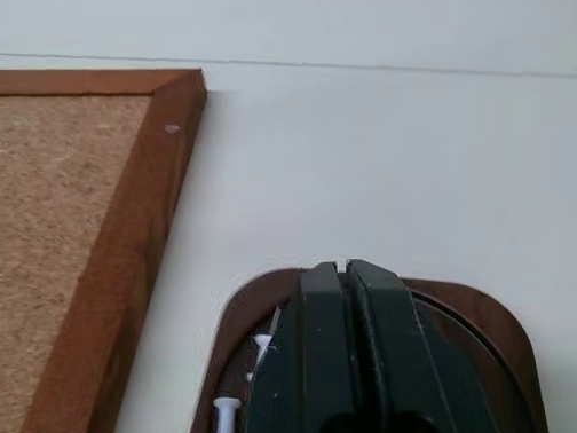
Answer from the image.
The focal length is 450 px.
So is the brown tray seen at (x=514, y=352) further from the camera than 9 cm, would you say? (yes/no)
Yes
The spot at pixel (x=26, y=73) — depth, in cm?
21.8 cm
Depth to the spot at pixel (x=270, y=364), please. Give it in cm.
6.7 cm
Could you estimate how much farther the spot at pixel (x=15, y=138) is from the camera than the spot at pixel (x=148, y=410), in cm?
6.4 cm
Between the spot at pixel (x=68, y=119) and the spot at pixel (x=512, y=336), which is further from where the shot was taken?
The spot at pixel (x=68, y=119)
